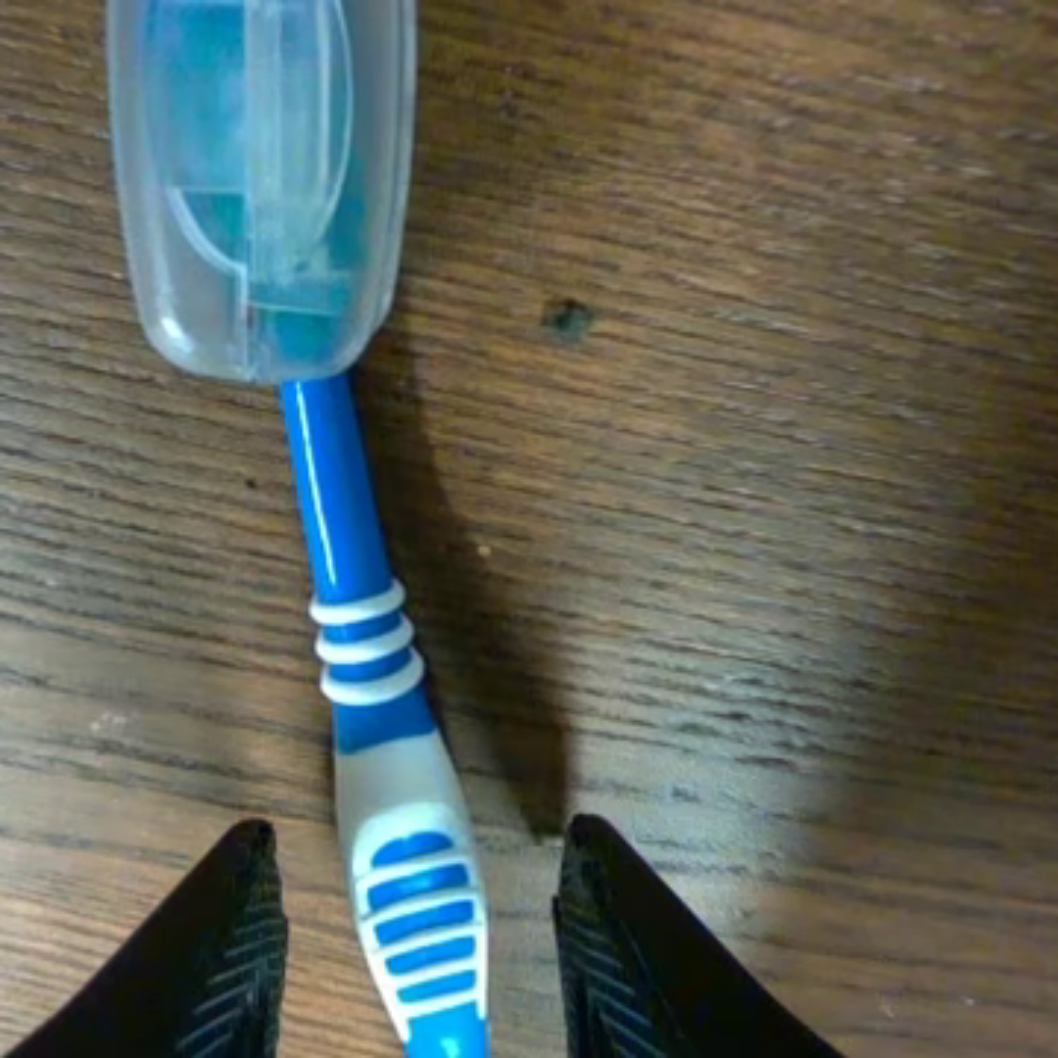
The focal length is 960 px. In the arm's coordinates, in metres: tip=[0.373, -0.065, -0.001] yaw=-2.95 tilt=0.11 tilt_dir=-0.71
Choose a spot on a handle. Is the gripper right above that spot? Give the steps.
Handle: at (424, 927)
Going straight down, the gripper lands at: (419, 868)
Error right in the image ≈ 0.001 m
Error up in the image ≈ -0.003 m
Image right, in the arm's axes = (cos(yaw), sin(yaw)) = (cos(-2.95), sin(-2.95)) = (-0.982, -0.190)
Image up, in the arm's axes = (-sin(yaw), cos(yaw)) = (0.190, -0.982)
Move = error right × image right + error up × image up = 0.001 × (-0.982, -0.190) + (-0.003) × (0.190, -0.982) = (-0.002, 0.003) m
Goal = tip + move = (0.373, -0.065) + (-0.002, 0.003) = (0.371, -0.062) m
Distance to move = √((-0.002)² + 0.003²) = 0.004 m
Lined up (within 0.02 m)? 0.004 < 0.02, so yes
